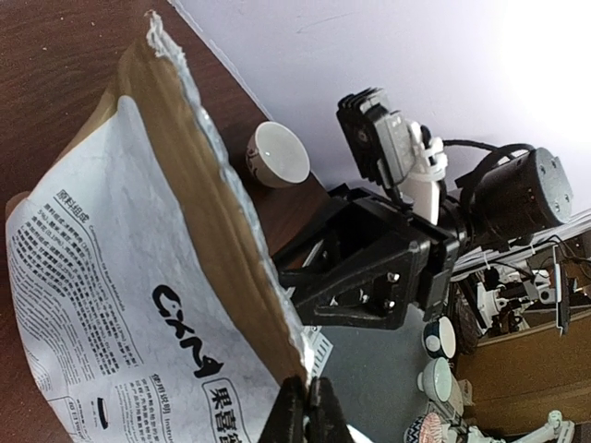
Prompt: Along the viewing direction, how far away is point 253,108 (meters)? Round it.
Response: 0.59 m.

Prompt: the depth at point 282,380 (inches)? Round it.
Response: Estimated at 4 in.

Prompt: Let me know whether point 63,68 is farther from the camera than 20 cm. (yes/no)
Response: yes

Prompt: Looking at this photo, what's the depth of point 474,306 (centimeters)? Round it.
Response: That's 113 cm.

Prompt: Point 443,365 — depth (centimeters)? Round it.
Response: Somewhere near 65 cm.

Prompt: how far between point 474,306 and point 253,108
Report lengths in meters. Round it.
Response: Best guess: 1.13 m.

